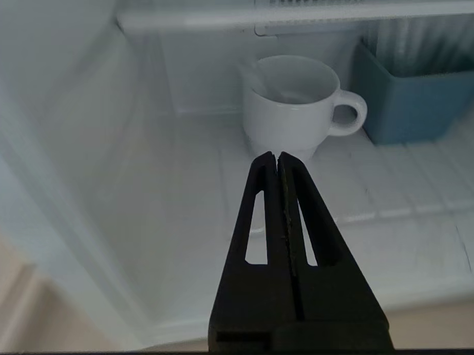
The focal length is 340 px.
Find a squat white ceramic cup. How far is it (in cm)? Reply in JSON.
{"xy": [290, 124], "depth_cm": 26.9}
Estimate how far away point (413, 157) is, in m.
0.315
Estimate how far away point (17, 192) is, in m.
0.115
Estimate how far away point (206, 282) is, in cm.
24.1
